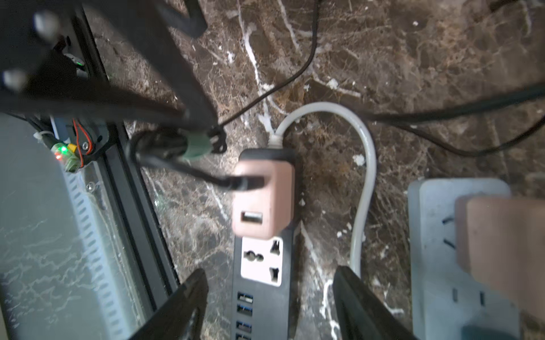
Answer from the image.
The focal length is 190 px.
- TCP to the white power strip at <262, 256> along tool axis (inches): 2
